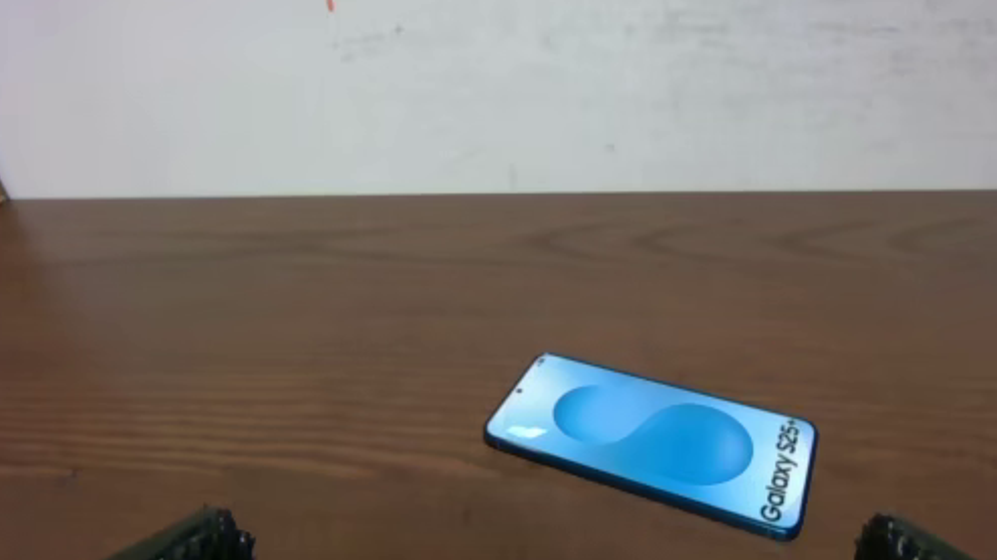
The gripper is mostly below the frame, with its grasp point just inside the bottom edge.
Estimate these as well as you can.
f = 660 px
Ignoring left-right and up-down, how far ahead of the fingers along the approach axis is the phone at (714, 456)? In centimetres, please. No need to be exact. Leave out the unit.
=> 18
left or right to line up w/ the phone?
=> right
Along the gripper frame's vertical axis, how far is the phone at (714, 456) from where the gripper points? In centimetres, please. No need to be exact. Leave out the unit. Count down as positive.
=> 13
